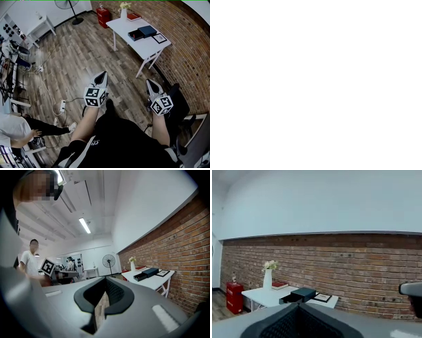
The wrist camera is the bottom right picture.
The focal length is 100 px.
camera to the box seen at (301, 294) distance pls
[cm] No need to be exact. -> 84 centimetres
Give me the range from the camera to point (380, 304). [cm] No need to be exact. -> 95 centimetres
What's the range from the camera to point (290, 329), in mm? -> 81 millimetres
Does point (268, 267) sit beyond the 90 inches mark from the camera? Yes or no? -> no
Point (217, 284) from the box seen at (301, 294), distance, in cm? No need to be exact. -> 293 centimetres
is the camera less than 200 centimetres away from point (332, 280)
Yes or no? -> yes
